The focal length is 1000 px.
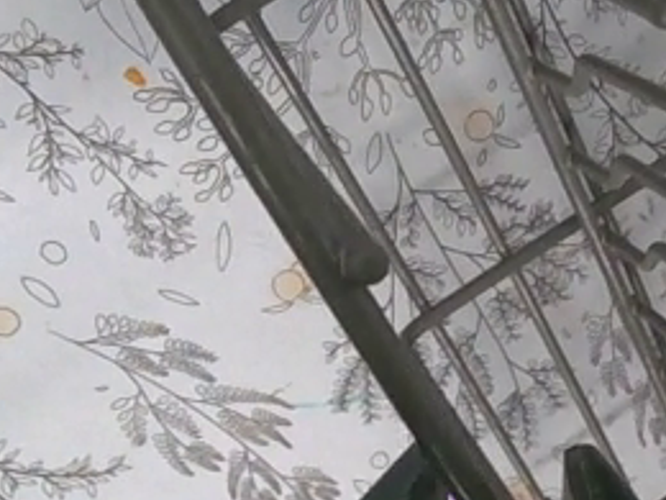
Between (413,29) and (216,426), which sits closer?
(413,29)

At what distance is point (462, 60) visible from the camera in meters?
0.277

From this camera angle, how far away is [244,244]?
283mm

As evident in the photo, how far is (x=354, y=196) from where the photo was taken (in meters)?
0.282

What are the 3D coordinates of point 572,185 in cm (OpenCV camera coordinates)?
(7.1, -1.9, 29.3)

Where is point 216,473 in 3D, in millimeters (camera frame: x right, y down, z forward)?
(-34, 67, 307)

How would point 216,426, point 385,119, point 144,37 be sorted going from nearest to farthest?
point 144,37, point 385,119, point 216,426

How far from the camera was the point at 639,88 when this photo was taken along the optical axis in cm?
28.6

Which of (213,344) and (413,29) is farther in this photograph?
(213,344)

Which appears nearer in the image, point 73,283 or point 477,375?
point 73,283

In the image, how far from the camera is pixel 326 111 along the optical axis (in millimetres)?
274

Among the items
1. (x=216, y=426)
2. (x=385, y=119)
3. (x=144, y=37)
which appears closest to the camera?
(x=144, y=37)

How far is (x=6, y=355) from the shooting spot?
0.917ft

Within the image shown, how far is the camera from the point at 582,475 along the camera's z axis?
122 millimetres

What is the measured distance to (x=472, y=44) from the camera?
0.276 m

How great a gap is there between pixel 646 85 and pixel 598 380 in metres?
0.102

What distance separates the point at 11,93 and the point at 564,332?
0.571ft

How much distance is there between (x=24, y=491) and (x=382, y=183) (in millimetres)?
133

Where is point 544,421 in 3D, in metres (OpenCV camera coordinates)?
(0.071, 0.058, 0.330)

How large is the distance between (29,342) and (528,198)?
0.474 ft

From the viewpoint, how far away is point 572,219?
30.1 cm

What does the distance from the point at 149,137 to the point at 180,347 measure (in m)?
0.060

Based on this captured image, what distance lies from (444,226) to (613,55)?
71 mm
